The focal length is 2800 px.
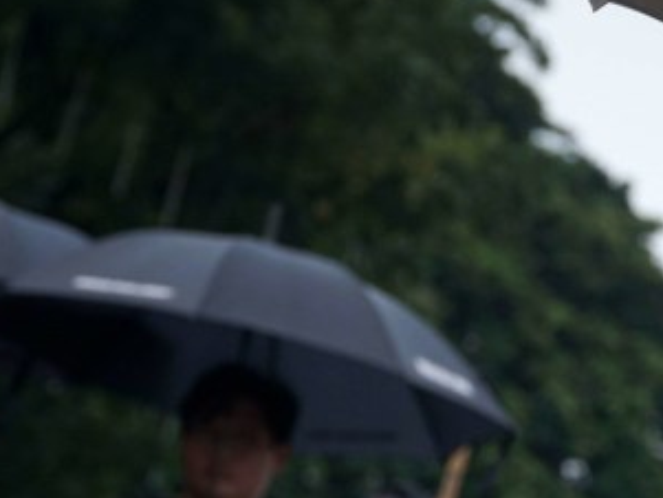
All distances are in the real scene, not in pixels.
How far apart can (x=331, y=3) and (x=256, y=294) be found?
1416 centimetres

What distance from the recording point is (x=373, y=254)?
24.5 m

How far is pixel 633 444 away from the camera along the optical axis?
45497 millimetres

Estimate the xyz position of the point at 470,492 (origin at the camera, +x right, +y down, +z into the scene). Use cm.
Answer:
(197, 346, 3966)

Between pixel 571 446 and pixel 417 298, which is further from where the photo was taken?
pixel 571 446

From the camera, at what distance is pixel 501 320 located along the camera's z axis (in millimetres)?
42571

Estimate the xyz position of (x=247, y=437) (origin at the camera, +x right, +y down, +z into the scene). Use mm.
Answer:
(-211, 476, 7076)

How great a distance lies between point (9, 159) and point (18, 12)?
139 cm

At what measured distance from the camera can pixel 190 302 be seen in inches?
337

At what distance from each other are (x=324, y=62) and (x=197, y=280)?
12495 millimetres

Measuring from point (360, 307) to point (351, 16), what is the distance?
45.4 feet

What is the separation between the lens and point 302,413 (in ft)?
31.3

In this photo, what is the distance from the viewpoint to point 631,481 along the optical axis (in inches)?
1803

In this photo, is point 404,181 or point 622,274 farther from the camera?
point 622,274

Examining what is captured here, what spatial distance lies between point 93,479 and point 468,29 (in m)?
7.97

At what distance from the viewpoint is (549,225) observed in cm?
4679

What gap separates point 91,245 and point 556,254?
37727mm

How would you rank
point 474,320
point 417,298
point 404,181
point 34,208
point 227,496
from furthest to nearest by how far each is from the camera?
point 474,320, point 417,298, point 404,181, point 34,208, point 227,496

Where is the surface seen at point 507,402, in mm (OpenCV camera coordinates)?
(2447, 2128, 38779)

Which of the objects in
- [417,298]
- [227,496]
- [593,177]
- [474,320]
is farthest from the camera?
[593,177]

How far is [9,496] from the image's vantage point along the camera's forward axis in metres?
19.6

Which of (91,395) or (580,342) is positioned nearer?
(91,395)

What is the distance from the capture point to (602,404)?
1764 inches
